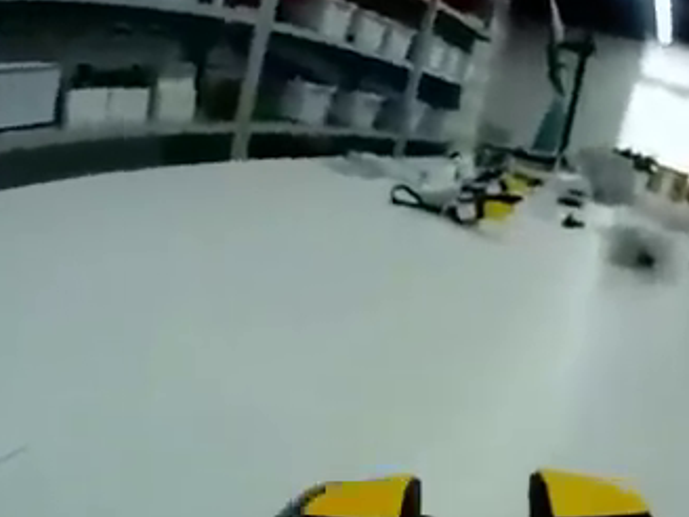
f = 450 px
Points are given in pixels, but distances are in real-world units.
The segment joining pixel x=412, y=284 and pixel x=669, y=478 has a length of 0.326m.
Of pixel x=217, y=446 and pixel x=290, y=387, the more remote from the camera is pixel x=290, y=387.
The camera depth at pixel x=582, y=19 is 4.594m.
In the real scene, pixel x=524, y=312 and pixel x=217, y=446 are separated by 0.351m, point to point.
